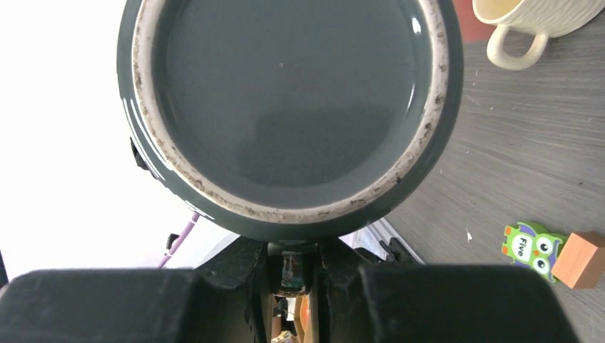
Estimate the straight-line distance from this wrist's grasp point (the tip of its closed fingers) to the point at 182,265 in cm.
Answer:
31.7

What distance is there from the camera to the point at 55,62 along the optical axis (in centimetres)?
67.9

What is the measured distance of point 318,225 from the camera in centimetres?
8.7

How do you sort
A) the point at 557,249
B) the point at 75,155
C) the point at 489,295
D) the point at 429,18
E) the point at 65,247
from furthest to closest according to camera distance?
the point at 65,247
the point at 75,155
the point at 557,249
the point at 429,18
the point at 489,295

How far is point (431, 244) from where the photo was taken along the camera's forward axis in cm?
55.1

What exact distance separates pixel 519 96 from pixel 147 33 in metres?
0.443

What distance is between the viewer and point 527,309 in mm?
31

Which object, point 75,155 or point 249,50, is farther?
point 75,155

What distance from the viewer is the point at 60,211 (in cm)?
79.9

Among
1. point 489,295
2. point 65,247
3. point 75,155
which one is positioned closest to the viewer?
point 489,295

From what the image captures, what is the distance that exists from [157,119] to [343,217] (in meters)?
0.059

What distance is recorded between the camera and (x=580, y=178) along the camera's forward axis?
311 millimetres

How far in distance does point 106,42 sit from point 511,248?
82.9cm

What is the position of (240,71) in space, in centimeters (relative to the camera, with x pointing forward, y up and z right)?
(8.9, 3.0, -1.7)

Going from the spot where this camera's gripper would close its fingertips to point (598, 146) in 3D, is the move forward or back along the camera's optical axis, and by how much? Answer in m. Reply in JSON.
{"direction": "forward", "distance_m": 0.147}

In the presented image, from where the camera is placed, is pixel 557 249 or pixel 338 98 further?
pixel 557 249

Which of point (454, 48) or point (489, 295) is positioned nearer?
point (489, 295)

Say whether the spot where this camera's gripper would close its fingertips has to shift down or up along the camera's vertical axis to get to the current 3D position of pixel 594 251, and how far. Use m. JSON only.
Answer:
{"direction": "down", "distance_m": 0.050}

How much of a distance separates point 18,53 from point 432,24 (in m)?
0.906

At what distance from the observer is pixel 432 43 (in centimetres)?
8.6

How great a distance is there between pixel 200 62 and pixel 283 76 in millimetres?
24

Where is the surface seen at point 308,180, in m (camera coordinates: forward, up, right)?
(0.091, -0.001, 0.003)

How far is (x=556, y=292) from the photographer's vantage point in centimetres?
33.2

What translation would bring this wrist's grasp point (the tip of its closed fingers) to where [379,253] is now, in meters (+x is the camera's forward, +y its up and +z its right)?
(0.601, -0.172, 0.199)

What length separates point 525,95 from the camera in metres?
0.376

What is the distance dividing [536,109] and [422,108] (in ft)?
1.216

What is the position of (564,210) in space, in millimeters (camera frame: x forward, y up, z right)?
(326, -37, 284)
